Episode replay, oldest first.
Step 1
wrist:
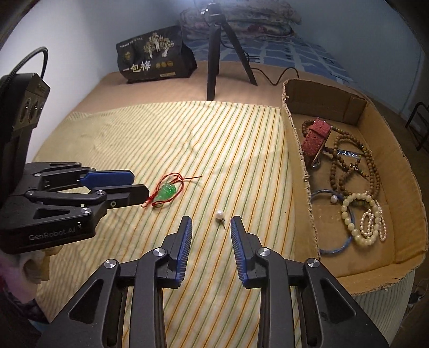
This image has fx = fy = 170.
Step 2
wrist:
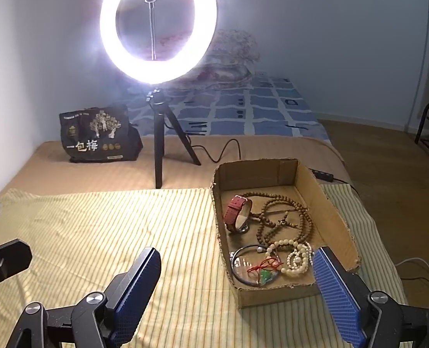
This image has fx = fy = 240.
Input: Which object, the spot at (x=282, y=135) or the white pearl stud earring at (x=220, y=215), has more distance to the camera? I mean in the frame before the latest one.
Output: It's the spot at (x=282, y=135).
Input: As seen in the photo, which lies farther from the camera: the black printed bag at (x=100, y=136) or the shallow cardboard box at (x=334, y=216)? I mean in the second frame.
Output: Looks like the black printed bag.
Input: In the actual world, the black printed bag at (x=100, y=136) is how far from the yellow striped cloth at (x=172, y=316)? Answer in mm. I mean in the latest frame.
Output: They're about 485 mm apart.
